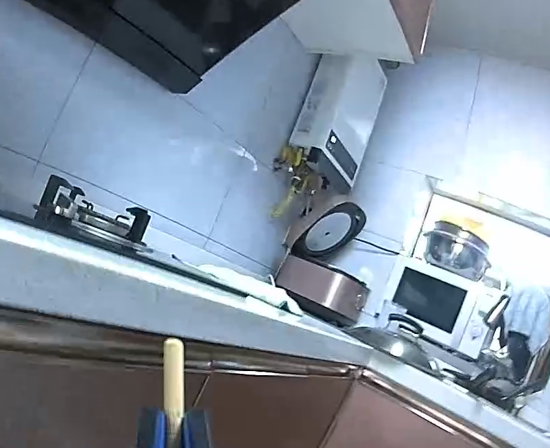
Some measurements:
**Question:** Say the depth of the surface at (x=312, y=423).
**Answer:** 0.791 meters

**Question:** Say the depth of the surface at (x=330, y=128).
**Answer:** 1.385 meters

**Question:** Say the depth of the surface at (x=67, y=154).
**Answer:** 0.808 meters

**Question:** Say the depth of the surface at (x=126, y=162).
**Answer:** 0.939 meters

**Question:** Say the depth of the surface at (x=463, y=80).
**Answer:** 1.661 meters

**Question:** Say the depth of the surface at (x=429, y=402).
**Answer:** 0.845 meters

